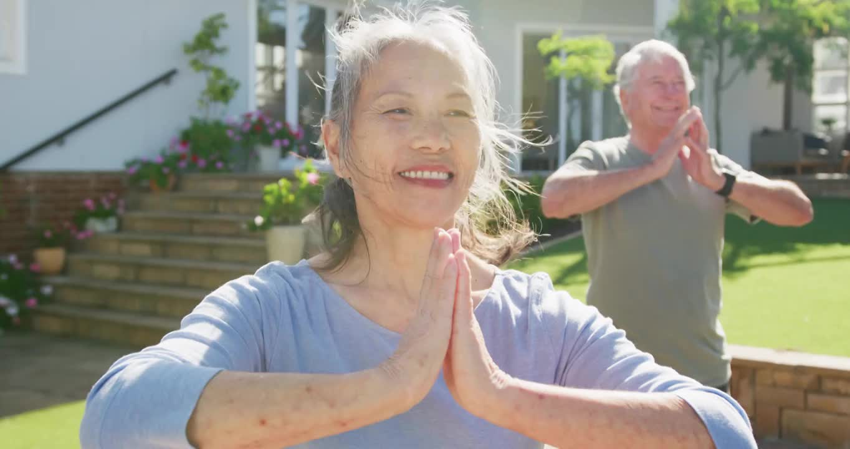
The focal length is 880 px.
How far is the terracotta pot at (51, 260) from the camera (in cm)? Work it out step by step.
Endpoints: (34, 260), (65, 260)
True size ~ 29.6 cm
Size in pixels = 65 - 34 = 31 px
Depth = focal length * true size / size in pixels = 880 * 29.6 / 31 = 840.3 cm
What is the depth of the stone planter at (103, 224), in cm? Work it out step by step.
Endpoints: (85, 226), (118, 224)
True size ~ 32.9 cm
Size in pixels = sqrt((118 - 85)**2 + (226 - 224)**2) = 33 px
Depth = focal length * true size / size in pixels = 880 * 32.9 / 33 = 877.3 cm
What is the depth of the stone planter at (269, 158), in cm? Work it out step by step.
Endpoints: (268, 145), (268, 172)
True size ~ 30.3 cm
Size in pixels = 172 - 145 = 27 px
Depth = focal length * true size / size in pixels = 880 * 30.3 / 27 = 987.6 cm
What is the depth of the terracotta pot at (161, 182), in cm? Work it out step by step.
Endpoints: (148, 187), (178, 179)
True size ~ 31.8 cm
Size in pixels = sqrt((178 - 148)**2 + (187 - 179)**2) = 31 px
Depth = focal length * true size / size in pixels = 880 * 31.8 / 31 = 902.7 cm
